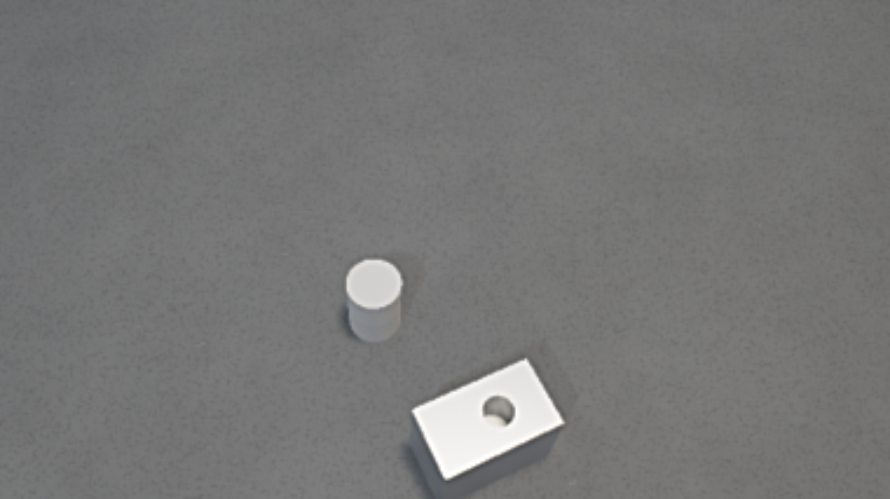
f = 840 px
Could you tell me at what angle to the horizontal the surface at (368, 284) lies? About 0°
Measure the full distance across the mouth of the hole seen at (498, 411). About 1.7 cm
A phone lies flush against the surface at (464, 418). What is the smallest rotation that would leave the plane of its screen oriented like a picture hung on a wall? About 90°
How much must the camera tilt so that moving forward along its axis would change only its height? About 31°
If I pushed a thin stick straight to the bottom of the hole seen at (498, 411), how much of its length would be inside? About 2.8 cm
